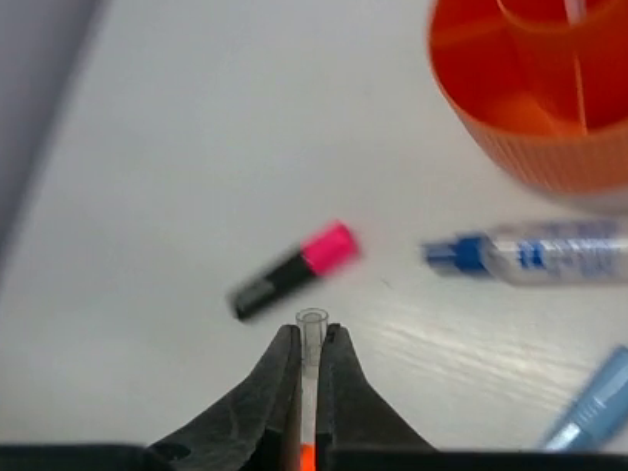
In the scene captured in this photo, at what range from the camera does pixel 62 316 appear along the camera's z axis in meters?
0.561

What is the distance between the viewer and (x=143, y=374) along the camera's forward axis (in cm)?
48.7

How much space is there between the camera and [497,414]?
13.28 inches

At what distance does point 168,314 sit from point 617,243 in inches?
13.29

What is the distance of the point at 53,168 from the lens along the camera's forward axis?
0.642 m

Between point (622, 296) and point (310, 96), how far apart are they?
278mm

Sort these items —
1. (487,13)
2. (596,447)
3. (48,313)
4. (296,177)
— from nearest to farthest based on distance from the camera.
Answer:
(596,447), (487,13), (296,177), (48,313)

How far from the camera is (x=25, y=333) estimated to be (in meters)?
0.583

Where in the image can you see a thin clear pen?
[311,317]

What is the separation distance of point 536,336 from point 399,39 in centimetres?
24.5

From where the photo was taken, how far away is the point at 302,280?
1.382 ft

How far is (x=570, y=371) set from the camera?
0.325 m

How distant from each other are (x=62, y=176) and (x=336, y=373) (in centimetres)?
58.8

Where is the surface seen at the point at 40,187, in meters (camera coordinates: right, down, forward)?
(-0.285, -0.050, 0.644)

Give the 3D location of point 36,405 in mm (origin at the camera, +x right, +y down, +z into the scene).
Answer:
(-250, 153, 544)

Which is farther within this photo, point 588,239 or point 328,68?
point 328,68

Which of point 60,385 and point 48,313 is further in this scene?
point 48,313

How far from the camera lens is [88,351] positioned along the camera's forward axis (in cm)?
52.9
